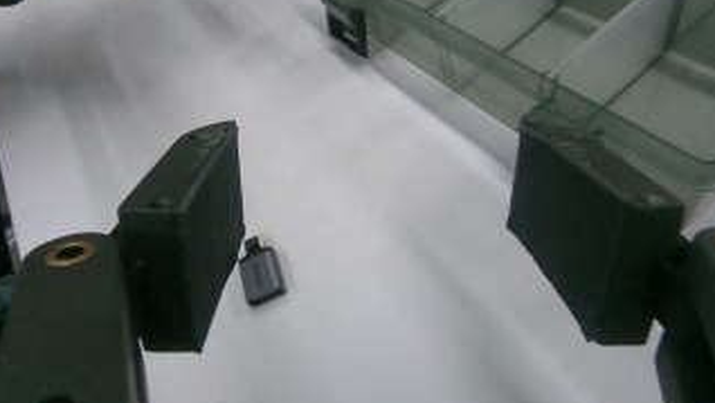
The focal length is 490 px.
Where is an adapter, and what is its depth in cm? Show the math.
Position in the image: (261, 271)
Edges: (241, 274), (280, 263)
Span in the image = √((280 − 241)² + (274 − 263)²) = 41 px
Actual span ≈ 1.5 cm
Depth = focal length × actual span ÷ span in the image = 490 × 1.5 ÷ 41 = 17.9 cm
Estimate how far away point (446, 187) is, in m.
0.182
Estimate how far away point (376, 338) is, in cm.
16.0
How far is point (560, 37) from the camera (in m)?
0.203
